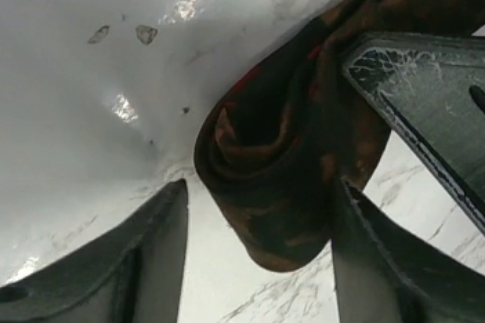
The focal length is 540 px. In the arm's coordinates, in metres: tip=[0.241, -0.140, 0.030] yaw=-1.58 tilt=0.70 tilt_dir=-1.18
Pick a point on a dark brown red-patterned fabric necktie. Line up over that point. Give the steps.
Dark brown red-patterned fabric necktie: at (290, 130)
Spot straight below the gripper: (257, 194)
Gap right in the image ≈ 0.013 m
Gap up in the image ≈ 0.016 m
Image right, in the arm's axes = (cos(yaw), sin(yaw)) = (cos(-1.58), sin(-1.58)) = (-0.009, -1.000)
Image up, in the arm's axes = (-sin(yaw), cos(yaw)) = (1.000, -0.009)
Move = gap right * image right + gap up * image up = 0.013 * (-0.009, -1.000) + 0.016 * (1.000, -0.009) = (0.016, -0.013) m
Target = tip + move = (0.241, -0.140) + (0.016, -0.013) = (0.257, -0.153) m
Distance to move = sqrt(0.016^2 + (-0.013)^2) = 0.021 m
Already lined up (within 0.02 m)? 0.021 >= 0.02, so no
